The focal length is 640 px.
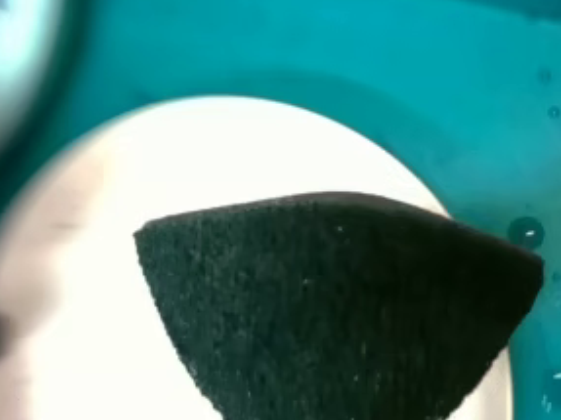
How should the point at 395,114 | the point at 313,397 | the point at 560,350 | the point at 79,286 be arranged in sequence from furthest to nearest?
the point at 79,286, the point at 395,114, the point at 560,350, the point at 313,397

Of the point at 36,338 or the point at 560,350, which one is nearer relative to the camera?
the point at 560,350

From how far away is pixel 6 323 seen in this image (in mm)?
232

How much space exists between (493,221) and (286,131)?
71 mm

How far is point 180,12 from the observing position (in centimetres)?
23.1

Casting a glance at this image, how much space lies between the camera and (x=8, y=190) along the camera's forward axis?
0.247m

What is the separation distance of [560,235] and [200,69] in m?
0.132

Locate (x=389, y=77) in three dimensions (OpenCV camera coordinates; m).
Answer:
(0.036, -0.043, 0.206)

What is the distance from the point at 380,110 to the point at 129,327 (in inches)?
4.44

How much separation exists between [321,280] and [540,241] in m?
0.130

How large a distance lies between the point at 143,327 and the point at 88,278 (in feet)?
0.090

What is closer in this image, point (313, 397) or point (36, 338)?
point (313, 397)

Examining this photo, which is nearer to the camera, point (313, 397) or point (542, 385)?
point (313, 397)

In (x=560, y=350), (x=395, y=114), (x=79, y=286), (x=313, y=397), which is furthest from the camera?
(x=79, y=286)

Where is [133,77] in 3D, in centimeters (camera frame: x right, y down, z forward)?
(-5.2, -4.8, 23.5)

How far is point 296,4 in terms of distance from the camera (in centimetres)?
21.8

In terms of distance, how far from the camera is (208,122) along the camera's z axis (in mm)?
216

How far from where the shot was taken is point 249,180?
21.2 cm

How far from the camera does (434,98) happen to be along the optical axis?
0.200 m

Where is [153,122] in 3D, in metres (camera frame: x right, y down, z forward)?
(-0.042, -0.029, 0.219)

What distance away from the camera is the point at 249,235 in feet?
0.277

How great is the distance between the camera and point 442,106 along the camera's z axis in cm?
19.9

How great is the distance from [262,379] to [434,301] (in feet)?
0.080
